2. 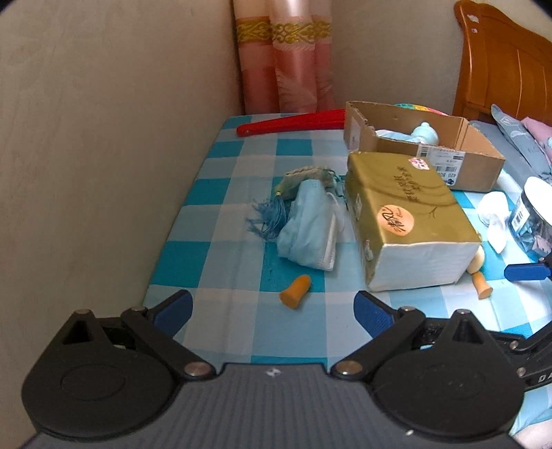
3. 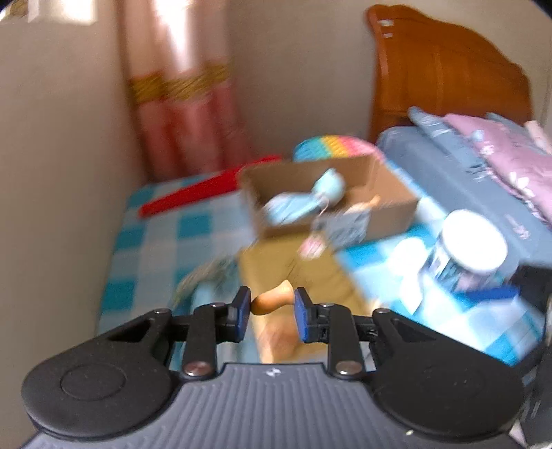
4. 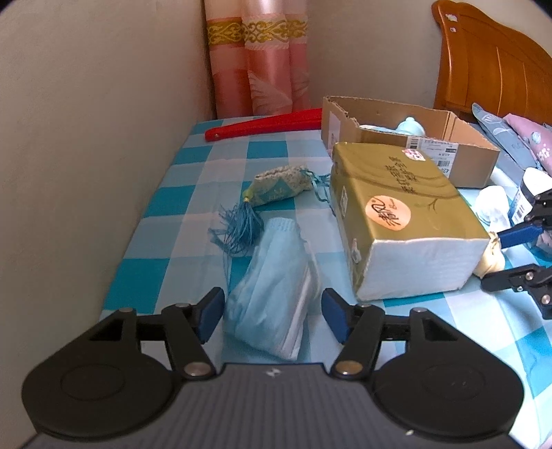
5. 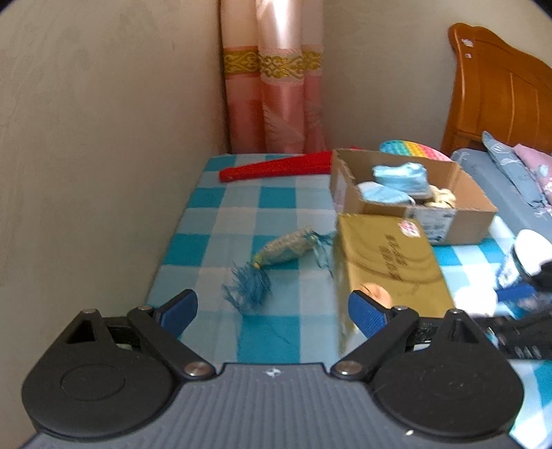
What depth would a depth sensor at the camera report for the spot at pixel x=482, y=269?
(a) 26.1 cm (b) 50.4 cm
a
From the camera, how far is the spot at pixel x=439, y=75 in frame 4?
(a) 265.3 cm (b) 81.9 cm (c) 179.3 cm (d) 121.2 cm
b
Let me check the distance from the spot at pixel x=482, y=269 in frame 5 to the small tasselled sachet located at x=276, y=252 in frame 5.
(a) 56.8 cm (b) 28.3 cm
b
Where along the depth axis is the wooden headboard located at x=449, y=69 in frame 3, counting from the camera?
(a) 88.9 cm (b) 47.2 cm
a
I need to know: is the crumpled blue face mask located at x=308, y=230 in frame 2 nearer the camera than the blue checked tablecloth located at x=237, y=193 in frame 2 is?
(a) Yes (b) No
a
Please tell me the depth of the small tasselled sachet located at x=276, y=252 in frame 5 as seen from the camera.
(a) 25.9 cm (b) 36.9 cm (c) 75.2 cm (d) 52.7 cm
a
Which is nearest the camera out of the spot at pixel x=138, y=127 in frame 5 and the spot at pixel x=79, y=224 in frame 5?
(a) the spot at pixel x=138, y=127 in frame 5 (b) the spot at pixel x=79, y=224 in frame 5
b
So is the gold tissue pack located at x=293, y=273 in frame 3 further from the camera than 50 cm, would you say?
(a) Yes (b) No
b
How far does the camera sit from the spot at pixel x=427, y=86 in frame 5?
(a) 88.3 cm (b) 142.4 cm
a
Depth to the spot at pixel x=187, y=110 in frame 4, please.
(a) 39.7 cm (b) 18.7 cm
a
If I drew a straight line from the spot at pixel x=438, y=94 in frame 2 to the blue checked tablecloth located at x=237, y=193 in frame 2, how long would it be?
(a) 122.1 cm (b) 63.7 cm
a
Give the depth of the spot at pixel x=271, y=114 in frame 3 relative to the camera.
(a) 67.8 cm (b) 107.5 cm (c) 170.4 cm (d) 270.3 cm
b
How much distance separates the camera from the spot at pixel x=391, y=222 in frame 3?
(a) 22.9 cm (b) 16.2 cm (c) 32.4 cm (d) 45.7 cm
c
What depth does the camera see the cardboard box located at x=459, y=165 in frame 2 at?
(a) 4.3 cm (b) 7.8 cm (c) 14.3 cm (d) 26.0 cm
d
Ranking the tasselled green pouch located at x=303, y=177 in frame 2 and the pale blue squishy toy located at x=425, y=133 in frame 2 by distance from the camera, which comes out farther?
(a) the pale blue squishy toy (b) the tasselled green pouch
a
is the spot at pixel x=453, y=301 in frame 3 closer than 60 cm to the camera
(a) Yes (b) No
a
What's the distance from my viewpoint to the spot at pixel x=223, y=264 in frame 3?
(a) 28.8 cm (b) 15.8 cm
a
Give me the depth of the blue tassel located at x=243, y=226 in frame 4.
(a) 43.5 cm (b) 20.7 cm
b
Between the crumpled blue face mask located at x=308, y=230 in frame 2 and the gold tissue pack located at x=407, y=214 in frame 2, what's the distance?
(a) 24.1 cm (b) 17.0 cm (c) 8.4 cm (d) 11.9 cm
c
